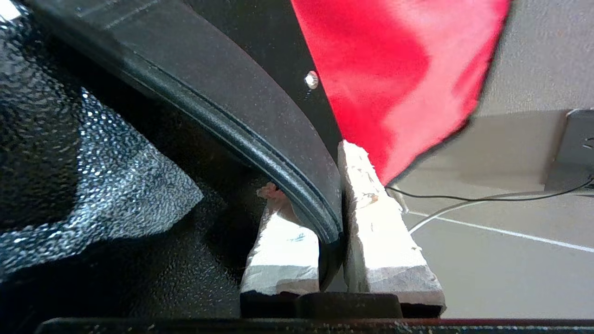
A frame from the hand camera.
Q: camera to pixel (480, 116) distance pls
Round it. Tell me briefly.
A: 34 cm or so.
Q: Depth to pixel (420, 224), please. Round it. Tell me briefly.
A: The camera is 69 cm from pixel (420, 224).
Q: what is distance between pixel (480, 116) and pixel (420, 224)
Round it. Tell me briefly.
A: About 41 cm apart.
